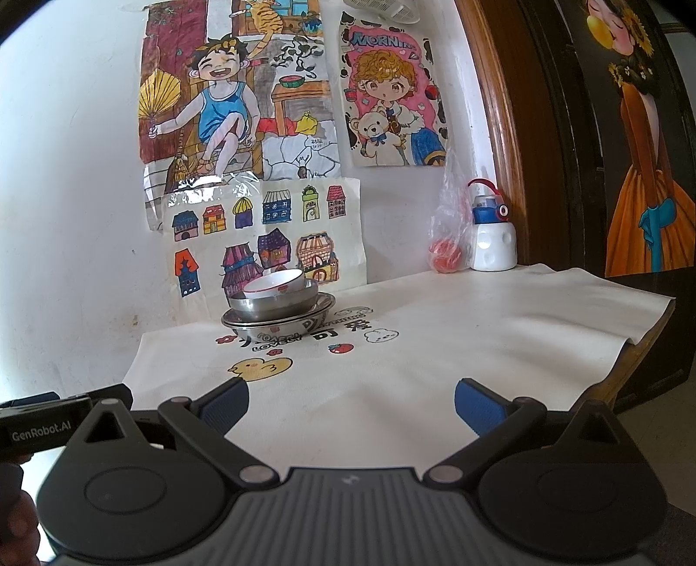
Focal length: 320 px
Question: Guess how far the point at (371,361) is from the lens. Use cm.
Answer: That's 31.9 cm.

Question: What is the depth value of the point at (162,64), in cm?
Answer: Approximately 39.5 cm.

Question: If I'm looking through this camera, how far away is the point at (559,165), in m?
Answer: It's 0.646 m away.

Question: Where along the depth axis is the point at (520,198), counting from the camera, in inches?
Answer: The depth is 24.5 in.

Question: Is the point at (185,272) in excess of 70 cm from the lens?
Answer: No

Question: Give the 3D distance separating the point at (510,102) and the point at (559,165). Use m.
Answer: I'd say 0.220 m.

